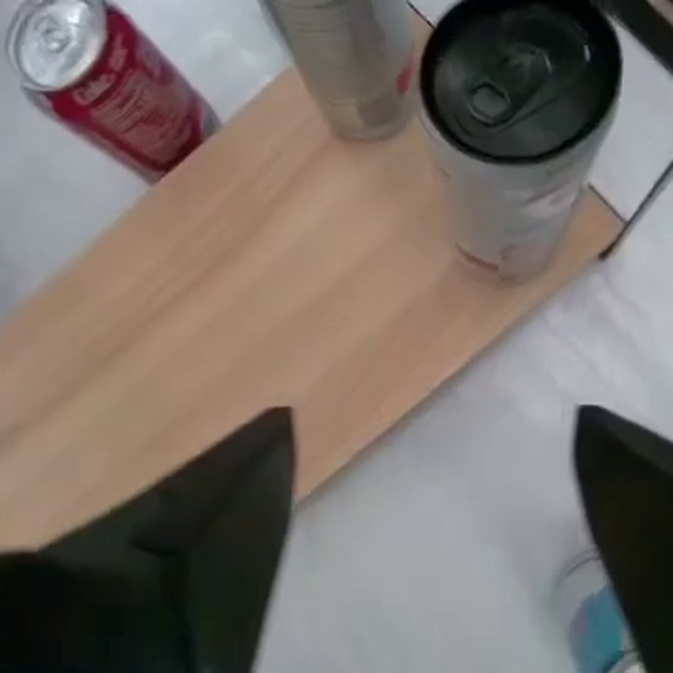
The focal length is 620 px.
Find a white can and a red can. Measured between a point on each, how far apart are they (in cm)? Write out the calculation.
White can: pixel (522, 55), depth ≈ 17.4 cm
Red can: pixel (99, 74), depth ≈ 29.2 cm
Offset in the image plane ≈ 18.2 cm
Depth offset = 29.2 - 17.4 = 11.8 cm
Distance = sqrt(offset in the image plane^2 + depth offset^2) = sqrt(18.2^2 + 11.8^2) = 21.7 cm
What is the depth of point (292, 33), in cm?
25.6
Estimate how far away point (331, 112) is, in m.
0.319
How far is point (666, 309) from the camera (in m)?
0.344
